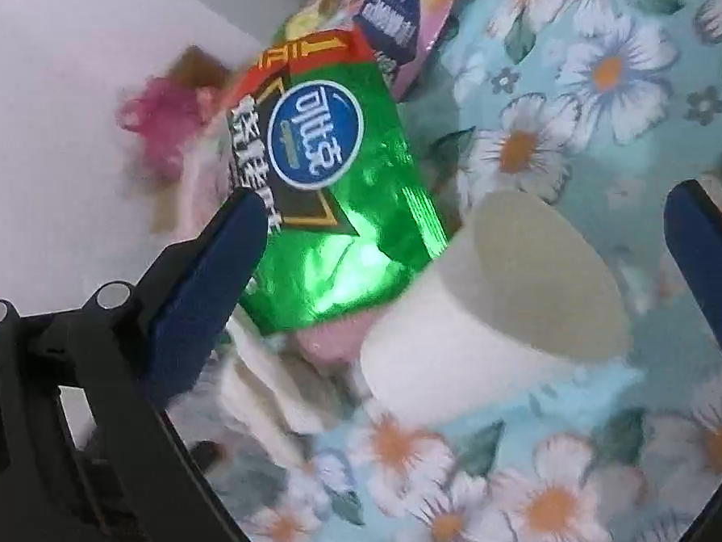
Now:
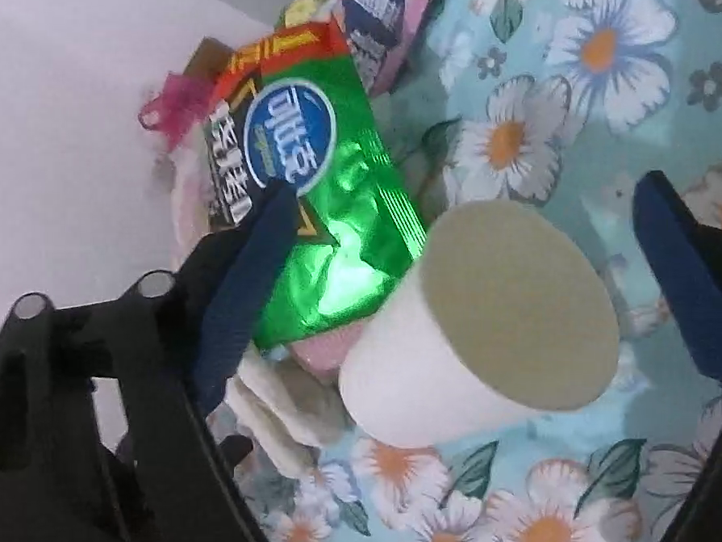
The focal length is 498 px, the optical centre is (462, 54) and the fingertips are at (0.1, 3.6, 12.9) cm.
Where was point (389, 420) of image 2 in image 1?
[417, 391]
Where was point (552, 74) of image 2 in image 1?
[563, 92]
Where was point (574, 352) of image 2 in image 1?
[587, 326]
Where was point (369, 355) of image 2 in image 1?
[392, 333]
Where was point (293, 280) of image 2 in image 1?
[307, 267]
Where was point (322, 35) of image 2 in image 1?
[349, 43]
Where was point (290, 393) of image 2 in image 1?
[293, 380]
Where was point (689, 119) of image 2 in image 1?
[686, 131]
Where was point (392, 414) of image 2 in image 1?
[419, 386]
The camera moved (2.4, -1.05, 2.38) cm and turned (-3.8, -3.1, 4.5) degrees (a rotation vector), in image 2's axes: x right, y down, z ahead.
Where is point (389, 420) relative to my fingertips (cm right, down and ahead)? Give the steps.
In image 1: (417, 391)
Lens distortion: too large to triangulate
Estimated depth ~ 12.6 cm
Right of the camera ~ -2.3 cm
Down from the camera ~ 11.6 cm
From the fingertips = (right, down, depth) - fingertips = (-2.3, 11.6, 12.6) - (0.1, 3.6, 12.9) = (-2.4, 8.0, -0.3) cm
Is that point where the fingertips would close? no
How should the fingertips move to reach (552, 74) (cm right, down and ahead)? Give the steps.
In image 1: (563, 92)
Lens distortion: small
Without the rotation = (563, 92) rotated by (3.8, 3.1, -4.5) degrees = (593, 50)
Parallax in x = 593 - 552 = 41 px
Pixels from centre = 593 - 462 = 131 px
Depth = (focal length * move right - pixels from centre * move ahead) / parallax = (498 * 2.4 - 131 * 2.38) / 41 = (1195.2 - 311.78) / 41 = 883.42 / 41 = 21.5 cm
Right of the camera = (x - centre x) * depth / focal length = (552 - 462) * 21.5 / 498 = 3.9 cm
Down from the camera = (y - centre y) * depth / focal length = (74 - 54) * 21.5 / 498 = 0.9 cm
From the fingertips = (right, down, depth) - fingertips = (3.9, 0.9, 21.5) - (0.1, 3.6, 12.9) = (3.8, -2.7, 8.6) cm
Is that point where the fingertips would close? no
